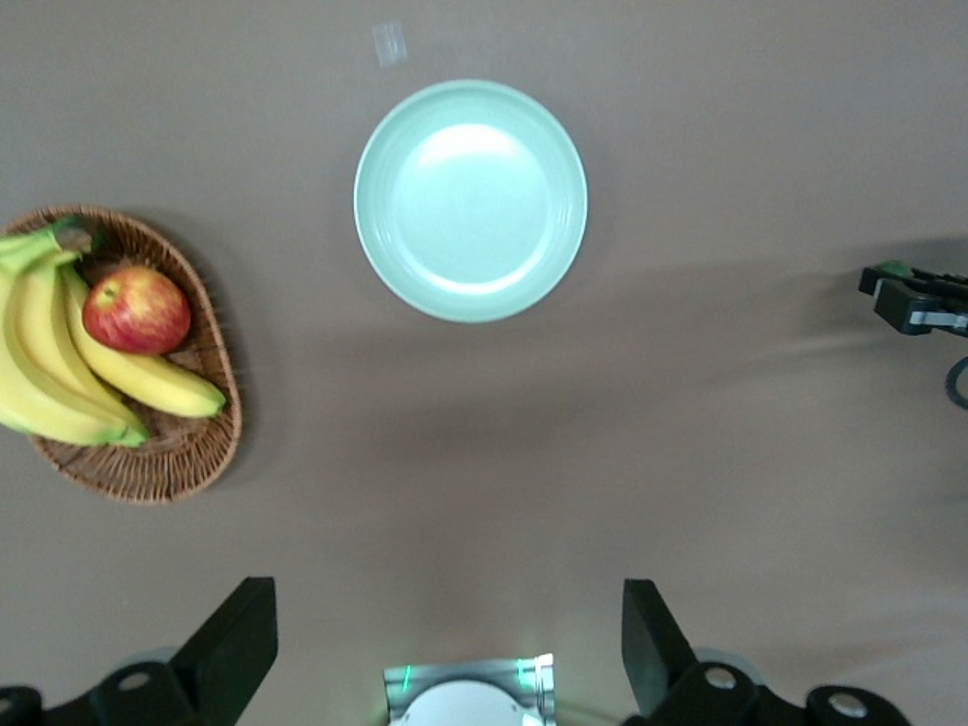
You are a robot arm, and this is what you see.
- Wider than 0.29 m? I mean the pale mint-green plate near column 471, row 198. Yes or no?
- no
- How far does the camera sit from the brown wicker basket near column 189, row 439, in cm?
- approx. 56.9 cm
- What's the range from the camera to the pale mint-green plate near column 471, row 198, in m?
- approx. 0.512 m
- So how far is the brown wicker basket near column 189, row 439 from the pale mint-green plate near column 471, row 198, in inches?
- approx. 14.0 in
